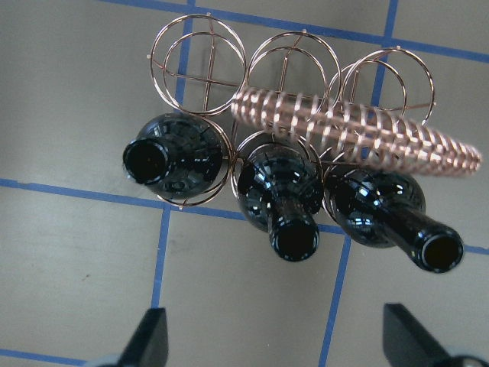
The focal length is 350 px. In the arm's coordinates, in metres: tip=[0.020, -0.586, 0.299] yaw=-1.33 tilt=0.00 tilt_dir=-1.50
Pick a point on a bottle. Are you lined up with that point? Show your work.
Bottle: pixel (279, 183)
Going straight down, the gripper lands at: (255, 207)
Gap right in the picture ≈ 0.013 m
Gap up in the picture ≈ 0.048 m
Picture right, in the arm's axes = (cos(yaw), sin(yaw)) = (cos(-1.33), sin(-1.33)) = (0.238, -0.971)
Picture up, in the arm's axes = (-sin(yaw), cos(yaw)) = (0.971, 0.238)
Move = gap right × picture right + gap up × picture up = 0.013 × (0.238, -0.971) + 0.048 × (0.971, 0.238) = (0.050, -0.001) m
Goal = tip + move = (0.020, -0.586) + (0.050, -0.001) = (0.070, -0.587) m
Distance to move = √(0.050² + (-0.001)²) = 0.050 m
Lined up (within 0.02 m)? 0.050 ≥ 0.02, so no
